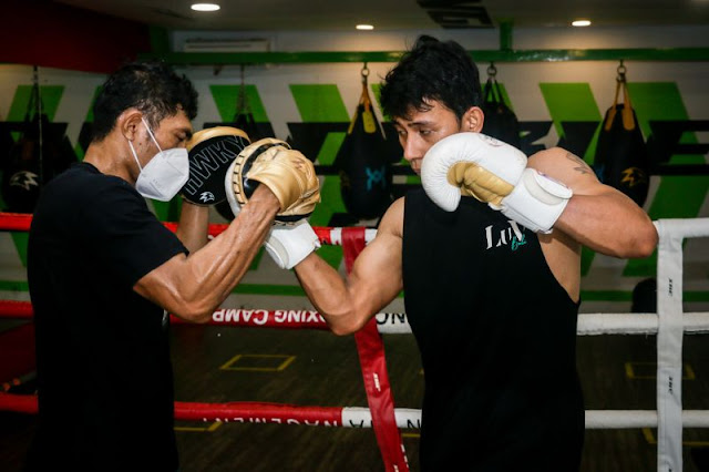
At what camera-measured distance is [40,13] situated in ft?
16.4

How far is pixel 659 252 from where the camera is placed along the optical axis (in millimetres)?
1943

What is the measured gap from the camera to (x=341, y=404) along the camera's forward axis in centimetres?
454

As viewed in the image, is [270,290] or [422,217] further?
[270,290]

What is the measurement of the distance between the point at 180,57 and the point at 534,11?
2.83m

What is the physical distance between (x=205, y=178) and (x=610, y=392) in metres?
3.63

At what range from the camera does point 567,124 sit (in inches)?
253

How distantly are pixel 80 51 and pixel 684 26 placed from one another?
4665 mm

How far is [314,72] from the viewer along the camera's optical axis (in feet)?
22.2

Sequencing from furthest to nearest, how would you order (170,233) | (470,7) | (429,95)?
(470,7) > (429,95) > (170,233)

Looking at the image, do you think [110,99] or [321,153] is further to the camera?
[321,153]

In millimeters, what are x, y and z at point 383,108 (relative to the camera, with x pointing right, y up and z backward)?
(71, 308, -1868)

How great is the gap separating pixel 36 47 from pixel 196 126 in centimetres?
207

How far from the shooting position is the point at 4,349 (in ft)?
16.0

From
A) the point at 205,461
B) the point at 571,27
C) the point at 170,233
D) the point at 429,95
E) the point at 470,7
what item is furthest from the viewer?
the point at 571,27

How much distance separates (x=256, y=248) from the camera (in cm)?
151

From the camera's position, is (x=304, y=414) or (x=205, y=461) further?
(x=205, y=461)

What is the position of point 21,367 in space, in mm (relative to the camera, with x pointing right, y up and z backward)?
(-2133, -841, -4973)

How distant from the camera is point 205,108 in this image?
6898 millimetres

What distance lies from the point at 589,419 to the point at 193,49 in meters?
5.60

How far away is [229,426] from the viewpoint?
14.0 ft

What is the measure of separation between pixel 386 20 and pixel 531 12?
1.11 metres

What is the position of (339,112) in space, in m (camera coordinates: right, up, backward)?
(-0.13, 1.07, -6.73)
